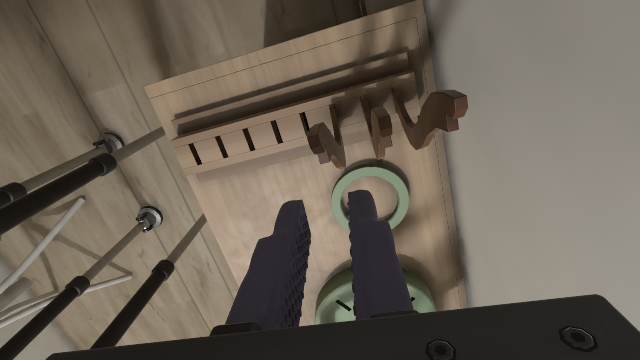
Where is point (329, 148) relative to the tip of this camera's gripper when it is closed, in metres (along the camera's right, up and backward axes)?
(0.002, 0.035, -0.049)

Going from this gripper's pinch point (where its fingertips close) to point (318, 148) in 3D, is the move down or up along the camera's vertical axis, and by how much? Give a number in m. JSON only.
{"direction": "up", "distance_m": 0.032}

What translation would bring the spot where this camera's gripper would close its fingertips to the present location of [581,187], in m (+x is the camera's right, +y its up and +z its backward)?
(0.130, 0.012, -0.017)

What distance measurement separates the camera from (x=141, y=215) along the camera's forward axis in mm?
1264

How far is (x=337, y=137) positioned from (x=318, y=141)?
0.173 meters

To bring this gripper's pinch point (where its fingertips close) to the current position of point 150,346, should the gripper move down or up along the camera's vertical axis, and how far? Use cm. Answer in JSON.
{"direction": "down", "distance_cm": 1.8}

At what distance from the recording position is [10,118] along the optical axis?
1.194 metres

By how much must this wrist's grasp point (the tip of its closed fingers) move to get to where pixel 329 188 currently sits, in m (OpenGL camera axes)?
(0.009, 0.004, -0.302)

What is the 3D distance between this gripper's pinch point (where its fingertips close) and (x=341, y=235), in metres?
0.339

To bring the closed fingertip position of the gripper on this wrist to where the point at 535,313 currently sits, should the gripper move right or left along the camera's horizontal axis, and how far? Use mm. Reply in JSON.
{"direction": "right", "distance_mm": 33}

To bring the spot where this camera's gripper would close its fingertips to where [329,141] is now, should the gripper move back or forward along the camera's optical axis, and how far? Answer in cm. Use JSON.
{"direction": "forward", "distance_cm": 5.9}

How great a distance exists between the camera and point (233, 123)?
390mm

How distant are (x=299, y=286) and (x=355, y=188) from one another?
343mm

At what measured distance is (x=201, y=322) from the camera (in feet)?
5.098

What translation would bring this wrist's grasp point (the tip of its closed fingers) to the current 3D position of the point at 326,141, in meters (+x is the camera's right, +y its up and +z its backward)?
(0.000, 0.038, -0.041)

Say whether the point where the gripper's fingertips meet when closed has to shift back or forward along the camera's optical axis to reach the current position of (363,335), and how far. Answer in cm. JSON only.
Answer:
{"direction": "back", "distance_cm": 9.3}

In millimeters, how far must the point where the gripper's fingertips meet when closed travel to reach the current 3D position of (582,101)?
129

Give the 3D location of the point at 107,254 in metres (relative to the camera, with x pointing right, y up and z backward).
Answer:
(-0.693, -0.243, -1.068)

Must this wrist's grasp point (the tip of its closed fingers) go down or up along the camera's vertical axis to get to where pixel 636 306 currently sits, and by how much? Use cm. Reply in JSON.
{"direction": "down", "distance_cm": 4.2}
